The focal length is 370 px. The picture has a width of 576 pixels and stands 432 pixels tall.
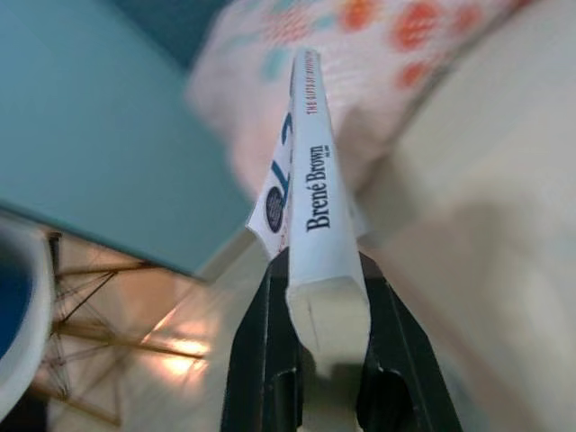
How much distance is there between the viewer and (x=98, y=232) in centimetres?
86.5

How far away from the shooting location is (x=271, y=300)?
75 millimetres

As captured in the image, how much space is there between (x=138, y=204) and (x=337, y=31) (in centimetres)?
65.9

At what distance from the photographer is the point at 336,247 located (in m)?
0.07

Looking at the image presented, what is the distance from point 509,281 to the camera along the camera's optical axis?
0.26m

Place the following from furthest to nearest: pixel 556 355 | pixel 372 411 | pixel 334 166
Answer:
1. pixel 556 355
2. pixel 334 166
3. pixel 372 411

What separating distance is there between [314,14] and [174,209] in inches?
24.87

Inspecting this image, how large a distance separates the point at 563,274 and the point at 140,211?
2.709ft

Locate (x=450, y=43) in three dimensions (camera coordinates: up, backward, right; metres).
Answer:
(0.168, -0.361, 0.162)

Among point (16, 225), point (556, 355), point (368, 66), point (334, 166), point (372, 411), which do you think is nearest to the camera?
point (372, 411)

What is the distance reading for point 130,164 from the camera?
809 millimetres

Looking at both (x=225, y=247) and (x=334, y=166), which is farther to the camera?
(x=225, y=247)

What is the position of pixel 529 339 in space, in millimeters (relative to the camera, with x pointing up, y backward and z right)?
(-85, -242, 162)

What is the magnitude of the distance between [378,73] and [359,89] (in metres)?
0.02

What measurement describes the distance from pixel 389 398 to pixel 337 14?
38.2 cm

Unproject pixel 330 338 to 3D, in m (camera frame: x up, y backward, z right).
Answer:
(-0.023, -0.066, 0.008)

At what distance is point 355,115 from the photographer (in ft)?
1.19

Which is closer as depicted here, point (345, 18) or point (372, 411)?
point (372, 411)

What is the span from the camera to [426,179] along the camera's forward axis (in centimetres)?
34.9

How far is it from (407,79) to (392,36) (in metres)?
0.04

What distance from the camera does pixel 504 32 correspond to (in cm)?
38.1

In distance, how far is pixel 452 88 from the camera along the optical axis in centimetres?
38.5

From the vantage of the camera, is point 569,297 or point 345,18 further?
point 345,18
